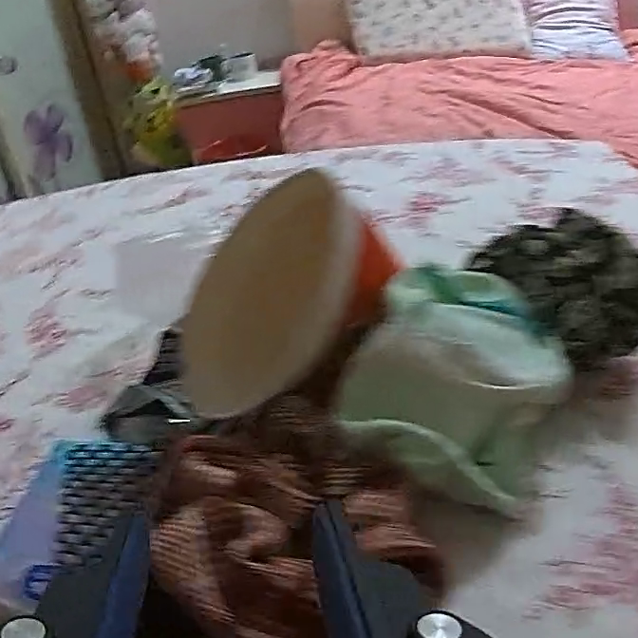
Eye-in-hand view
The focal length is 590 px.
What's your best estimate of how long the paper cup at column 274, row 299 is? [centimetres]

about 8.0 centimetres

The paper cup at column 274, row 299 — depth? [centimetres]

about 17.9 centimetres

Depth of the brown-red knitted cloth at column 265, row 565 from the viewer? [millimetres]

about 136 millimetres

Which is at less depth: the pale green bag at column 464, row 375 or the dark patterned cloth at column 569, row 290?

the pale green bag

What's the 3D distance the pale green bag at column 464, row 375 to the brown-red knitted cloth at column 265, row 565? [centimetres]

about 8.6 centimetres

